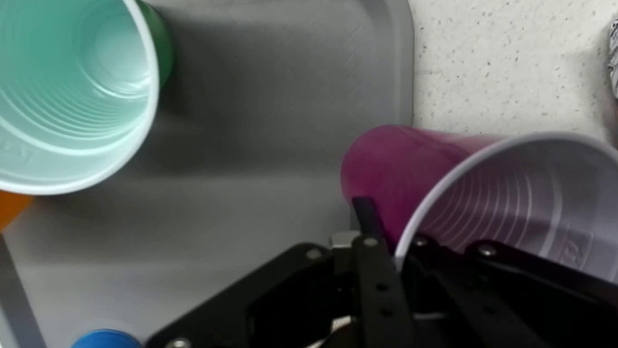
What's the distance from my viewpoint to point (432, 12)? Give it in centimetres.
I'd estimate 25.8 centimetres.

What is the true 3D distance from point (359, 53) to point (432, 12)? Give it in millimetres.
The distance is about 50 millimetres.

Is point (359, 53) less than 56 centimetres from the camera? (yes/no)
Yes.

